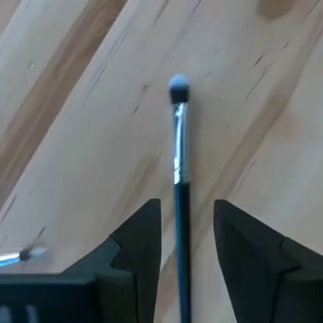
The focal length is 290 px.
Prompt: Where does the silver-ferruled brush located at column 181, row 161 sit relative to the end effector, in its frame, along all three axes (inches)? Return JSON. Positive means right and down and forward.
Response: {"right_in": -0.1, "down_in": -0.2, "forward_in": 1.8}

